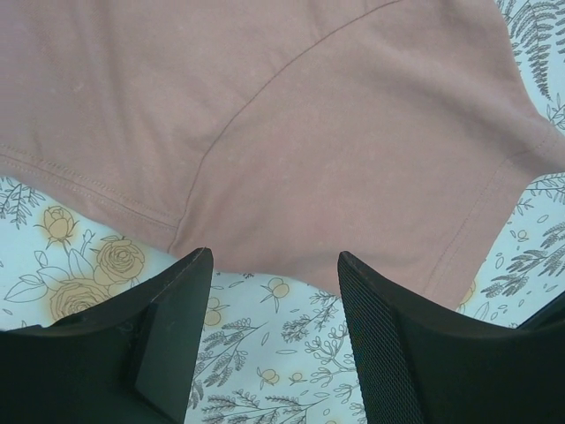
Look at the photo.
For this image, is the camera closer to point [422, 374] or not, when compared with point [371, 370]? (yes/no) Yes
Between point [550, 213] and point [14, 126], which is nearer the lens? Point [14, 126]
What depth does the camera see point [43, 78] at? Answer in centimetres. Approx. 17.3 cm
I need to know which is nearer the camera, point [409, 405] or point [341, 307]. Point [409, 405]
